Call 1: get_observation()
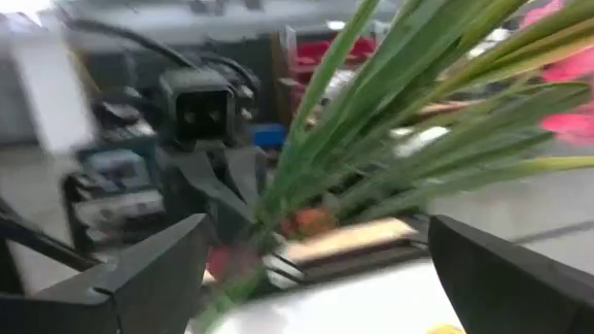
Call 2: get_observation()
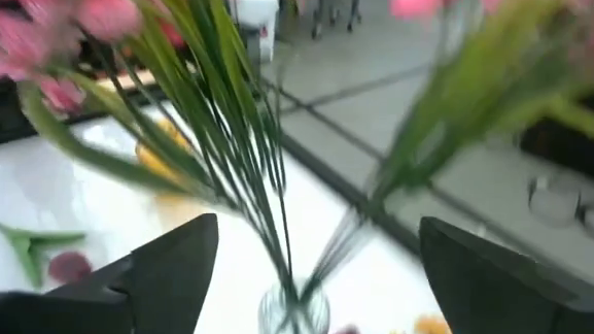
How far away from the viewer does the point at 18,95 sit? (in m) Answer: 0.54 m
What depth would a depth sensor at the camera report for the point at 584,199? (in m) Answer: 1.84 m
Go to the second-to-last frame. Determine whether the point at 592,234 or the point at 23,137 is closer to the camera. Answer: the point at 592,234
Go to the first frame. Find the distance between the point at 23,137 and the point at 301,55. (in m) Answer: 3.73 m
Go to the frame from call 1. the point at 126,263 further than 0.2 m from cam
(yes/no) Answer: no
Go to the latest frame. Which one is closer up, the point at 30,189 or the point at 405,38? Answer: the point at 30,189
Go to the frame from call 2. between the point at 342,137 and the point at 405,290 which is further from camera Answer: the point at 342,137
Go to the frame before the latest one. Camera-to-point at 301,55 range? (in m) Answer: 4.19 m
